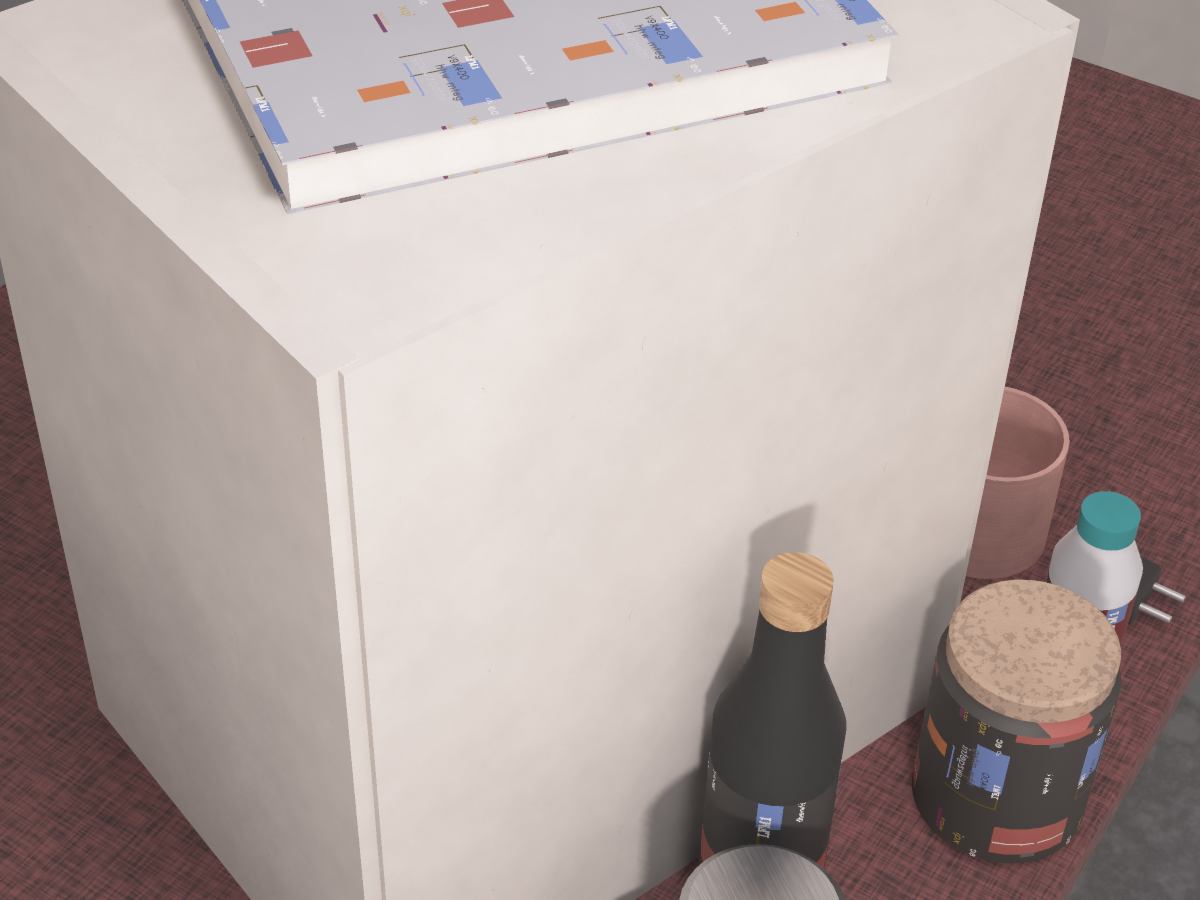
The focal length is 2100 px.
Question: How far would I have to move to get from the jar at (1016, 720) to the bottle at (779, 724) in a straight line, in centimeters? Just the number.
Answer: 13.8

Question: How far do you reckon point (53, 363) is from point (98, 178), in centimeters? Just the number.
Answer: 16.7

Question: How far is it from point (324, 681) over to point (131, 321), in centimeters? Just the number.
Answer: 15.7

